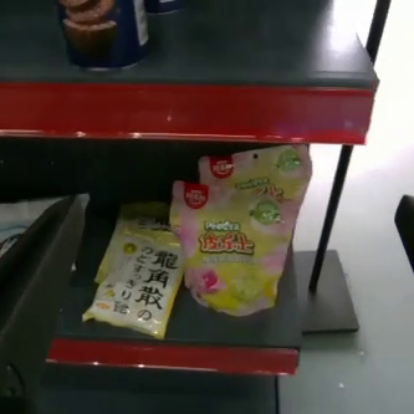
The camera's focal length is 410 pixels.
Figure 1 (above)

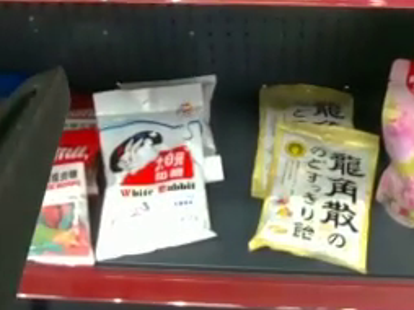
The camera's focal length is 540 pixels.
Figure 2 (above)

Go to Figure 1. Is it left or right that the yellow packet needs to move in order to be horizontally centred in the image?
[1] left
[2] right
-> 2
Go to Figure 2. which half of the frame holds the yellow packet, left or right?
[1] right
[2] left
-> 1
